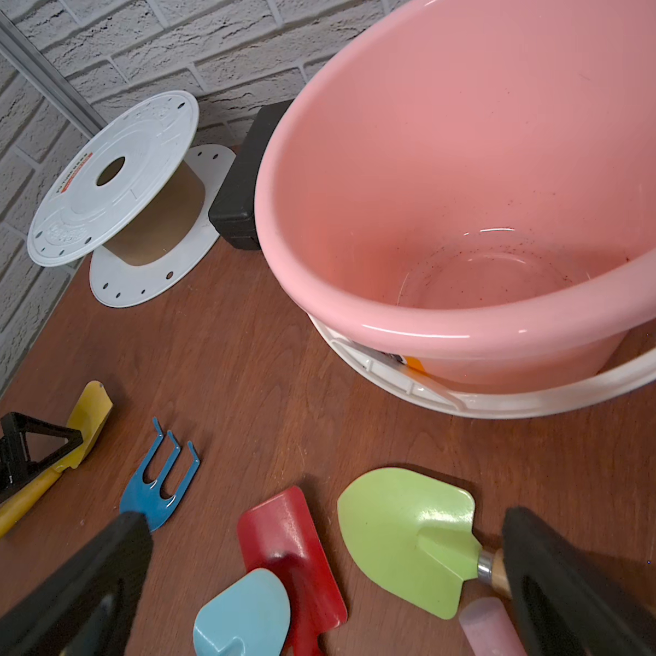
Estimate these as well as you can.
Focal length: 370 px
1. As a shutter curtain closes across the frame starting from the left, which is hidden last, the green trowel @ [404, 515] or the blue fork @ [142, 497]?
The green trowel.
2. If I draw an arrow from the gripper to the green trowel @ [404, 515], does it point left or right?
Right.
